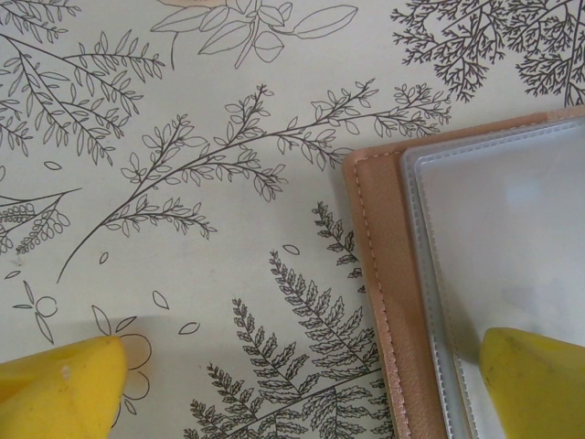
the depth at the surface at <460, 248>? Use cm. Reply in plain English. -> The distance between the lens and the surface at <460, 248> is 10.3cm.
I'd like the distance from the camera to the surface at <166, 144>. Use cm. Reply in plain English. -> Along the camera's viewing axis, the surface at <166, 144> is 11.0cm out.
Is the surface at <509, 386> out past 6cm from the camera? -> Yes
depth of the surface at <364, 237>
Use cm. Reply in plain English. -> Looking through the camera, the surface at <364, 237> is about 10.5cm away.
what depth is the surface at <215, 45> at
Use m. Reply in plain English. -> From where the picture was taken, the surface at <215, 45> is about 0.111m away.
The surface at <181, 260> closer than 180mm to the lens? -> Yes
